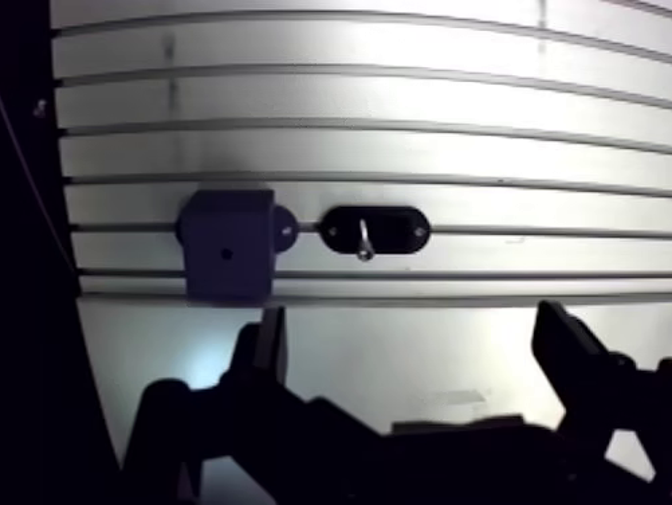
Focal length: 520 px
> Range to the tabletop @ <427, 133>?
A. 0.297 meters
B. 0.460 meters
B
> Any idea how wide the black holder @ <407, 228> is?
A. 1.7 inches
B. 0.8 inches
A
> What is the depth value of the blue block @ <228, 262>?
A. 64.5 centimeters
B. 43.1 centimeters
B
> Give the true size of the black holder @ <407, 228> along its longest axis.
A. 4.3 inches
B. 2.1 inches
A
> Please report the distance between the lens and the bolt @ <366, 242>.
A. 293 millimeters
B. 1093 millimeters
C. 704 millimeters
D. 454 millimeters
D
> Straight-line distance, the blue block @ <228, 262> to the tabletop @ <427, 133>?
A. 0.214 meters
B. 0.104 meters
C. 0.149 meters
A
